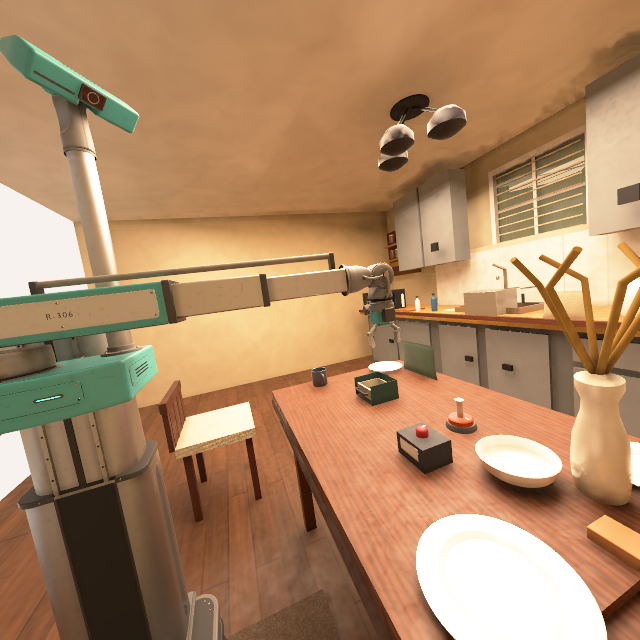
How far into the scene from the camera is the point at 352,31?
1.434 meters

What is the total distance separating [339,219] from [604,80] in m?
3.409

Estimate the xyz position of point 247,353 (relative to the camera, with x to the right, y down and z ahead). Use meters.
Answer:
(-1.199, 0.554, 4.441)

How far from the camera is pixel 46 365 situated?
0.563 m

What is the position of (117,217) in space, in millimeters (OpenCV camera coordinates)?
(-2750, -1392, 3647)

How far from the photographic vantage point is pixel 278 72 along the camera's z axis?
5.361 ft

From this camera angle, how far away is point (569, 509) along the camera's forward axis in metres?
0.581

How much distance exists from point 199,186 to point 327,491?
3.339m

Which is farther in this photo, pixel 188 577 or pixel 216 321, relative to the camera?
pixel 216 321

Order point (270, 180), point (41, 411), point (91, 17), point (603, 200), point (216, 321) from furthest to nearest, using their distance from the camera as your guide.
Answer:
point (216, 321) > point (270, 180) > point (603, 200) > point (91, 17) > point (41, 411)

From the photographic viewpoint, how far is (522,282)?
2.804 m

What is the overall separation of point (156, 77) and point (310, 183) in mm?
2010

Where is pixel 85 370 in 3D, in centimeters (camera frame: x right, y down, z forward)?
(-46.2, 10.0, 53.0)

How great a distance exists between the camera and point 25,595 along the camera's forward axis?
139.2cm

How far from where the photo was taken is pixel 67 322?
0.535m

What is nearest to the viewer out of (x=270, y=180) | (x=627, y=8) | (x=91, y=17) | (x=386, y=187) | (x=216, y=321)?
(x=91, y=17)

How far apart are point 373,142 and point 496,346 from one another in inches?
88.38

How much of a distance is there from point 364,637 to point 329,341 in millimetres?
3953

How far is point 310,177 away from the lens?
3187mm

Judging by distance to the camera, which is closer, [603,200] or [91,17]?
[91,17]

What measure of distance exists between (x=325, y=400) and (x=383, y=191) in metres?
3.667

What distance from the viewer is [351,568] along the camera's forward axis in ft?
1.860

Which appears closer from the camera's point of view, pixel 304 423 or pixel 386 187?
pixel 304 423
